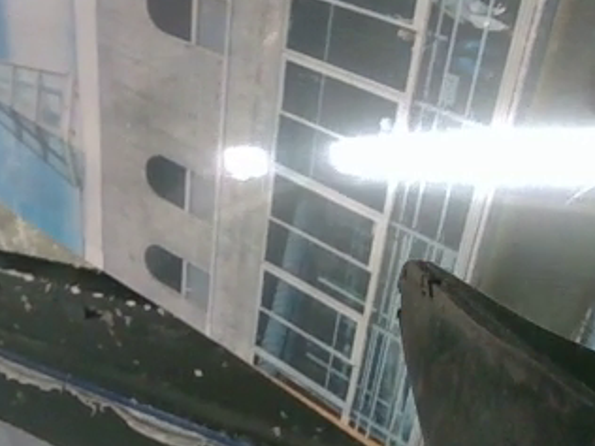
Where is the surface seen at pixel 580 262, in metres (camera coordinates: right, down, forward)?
(0.063, 0.009, 0.196)

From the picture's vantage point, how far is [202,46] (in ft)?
0.774

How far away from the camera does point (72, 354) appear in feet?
1.337

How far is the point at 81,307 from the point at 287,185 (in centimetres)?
17.7

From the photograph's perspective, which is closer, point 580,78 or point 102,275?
point 580,78

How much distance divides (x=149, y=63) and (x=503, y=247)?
120 mm

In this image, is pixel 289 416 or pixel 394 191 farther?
pixel 289 416

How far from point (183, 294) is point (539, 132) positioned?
147 millimetres

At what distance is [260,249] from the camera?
0.259 metres

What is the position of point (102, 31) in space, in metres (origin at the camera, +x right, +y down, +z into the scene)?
(-0.064, -0.063, 0.258)

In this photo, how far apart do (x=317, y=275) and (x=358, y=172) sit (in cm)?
4.1

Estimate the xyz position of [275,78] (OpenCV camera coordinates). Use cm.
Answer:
(-0.7, -4.0, 22.5)

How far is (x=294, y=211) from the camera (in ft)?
0.797

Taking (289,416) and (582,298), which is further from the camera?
(289,416)

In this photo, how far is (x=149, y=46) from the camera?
0.815 ft

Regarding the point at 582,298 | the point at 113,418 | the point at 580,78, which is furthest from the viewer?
the point at 113,418

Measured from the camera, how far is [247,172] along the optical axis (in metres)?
0.247

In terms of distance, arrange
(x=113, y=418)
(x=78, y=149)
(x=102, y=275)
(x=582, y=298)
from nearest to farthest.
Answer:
(x=582, y=298)
(x=78, y=149)
(x=102, y=275)
(x=113, y=418)

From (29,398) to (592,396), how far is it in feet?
1.360

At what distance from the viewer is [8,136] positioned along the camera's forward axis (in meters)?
0.319

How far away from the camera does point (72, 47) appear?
10.63 inches

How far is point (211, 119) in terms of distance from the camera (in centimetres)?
24.6
